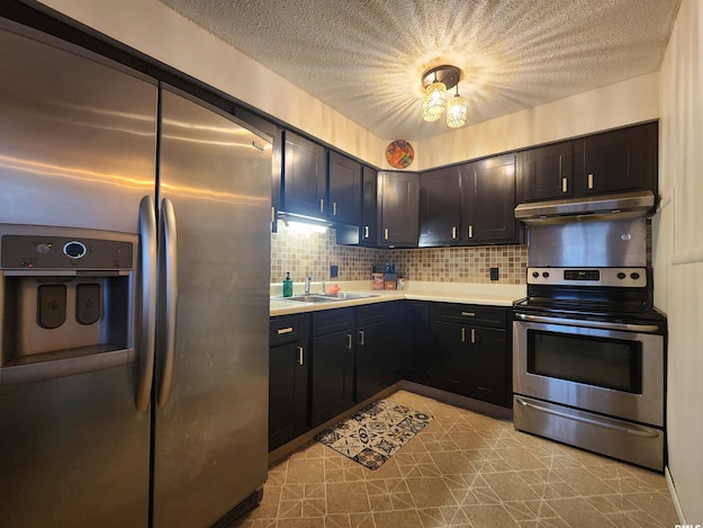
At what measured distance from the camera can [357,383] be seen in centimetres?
238

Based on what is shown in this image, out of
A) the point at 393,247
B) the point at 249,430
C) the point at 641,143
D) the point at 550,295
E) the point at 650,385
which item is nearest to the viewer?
the point at 249,430

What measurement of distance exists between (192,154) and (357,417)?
2.09m

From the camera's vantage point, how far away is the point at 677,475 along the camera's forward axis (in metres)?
1.47

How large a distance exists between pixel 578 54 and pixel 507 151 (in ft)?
2.73

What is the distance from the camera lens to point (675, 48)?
5.36ft

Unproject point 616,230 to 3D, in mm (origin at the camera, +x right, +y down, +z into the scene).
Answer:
(2009, -253, 2342)

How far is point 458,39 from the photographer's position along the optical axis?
1.76 metres

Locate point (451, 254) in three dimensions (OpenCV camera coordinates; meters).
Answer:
(1.06, -0.09, 3.26)

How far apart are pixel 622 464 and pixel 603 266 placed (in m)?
1.34

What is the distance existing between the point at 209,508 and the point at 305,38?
2.33 meters

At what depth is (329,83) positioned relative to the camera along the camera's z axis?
2.23m

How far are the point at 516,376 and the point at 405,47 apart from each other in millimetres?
2317

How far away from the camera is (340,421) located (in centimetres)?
229

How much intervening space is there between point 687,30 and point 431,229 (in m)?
1.97

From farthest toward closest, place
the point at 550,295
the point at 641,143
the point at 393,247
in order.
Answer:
the point at 393,247 → the point at 550,295 → the point at 641,143

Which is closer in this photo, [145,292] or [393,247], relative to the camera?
[145,292]

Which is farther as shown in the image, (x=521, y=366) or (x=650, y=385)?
(x=521, y=366)

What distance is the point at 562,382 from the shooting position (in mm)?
2066

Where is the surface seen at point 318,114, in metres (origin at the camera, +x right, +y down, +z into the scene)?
(-0.26, -1.18, 2.45)

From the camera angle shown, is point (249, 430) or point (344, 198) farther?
point (344, 198)

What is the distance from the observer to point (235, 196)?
1.32 metres

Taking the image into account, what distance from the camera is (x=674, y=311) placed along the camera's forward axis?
1584mm
